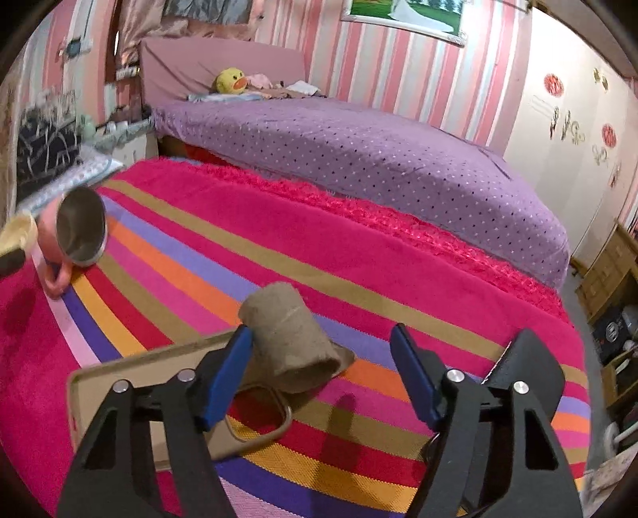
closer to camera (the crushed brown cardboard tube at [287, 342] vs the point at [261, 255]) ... The crushed brown cardboard tube at [287, 342]
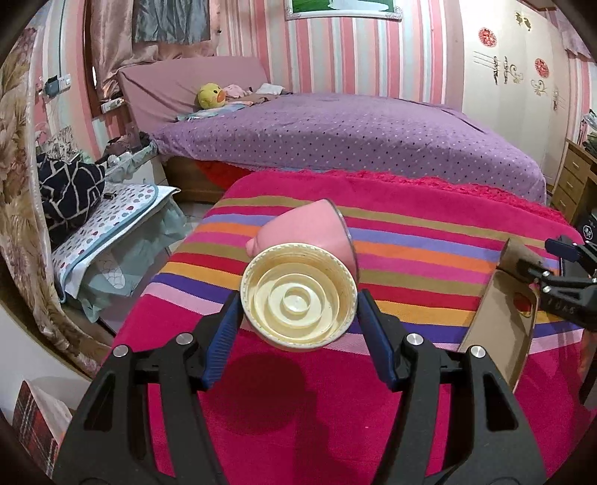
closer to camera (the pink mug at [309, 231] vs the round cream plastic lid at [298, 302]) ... The round cream plastic lid
